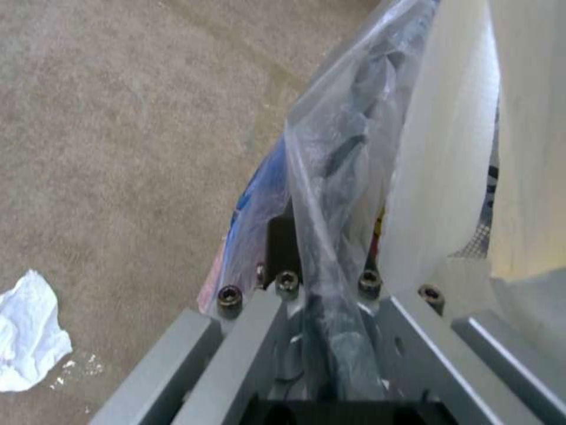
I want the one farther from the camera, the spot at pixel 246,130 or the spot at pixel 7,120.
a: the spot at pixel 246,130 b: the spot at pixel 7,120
a
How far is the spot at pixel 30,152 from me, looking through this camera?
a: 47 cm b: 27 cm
a
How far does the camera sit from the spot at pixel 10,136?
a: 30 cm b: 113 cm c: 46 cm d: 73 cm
c
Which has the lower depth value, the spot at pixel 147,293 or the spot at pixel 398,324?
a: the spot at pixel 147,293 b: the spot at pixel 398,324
b
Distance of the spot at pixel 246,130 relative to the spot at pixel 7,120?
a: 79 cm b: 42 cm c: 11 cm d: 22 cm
b
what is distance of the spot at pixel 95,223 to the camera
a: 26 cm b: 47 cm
b
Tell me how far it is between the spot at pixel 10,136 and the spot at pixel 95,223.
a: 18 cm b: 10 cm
a
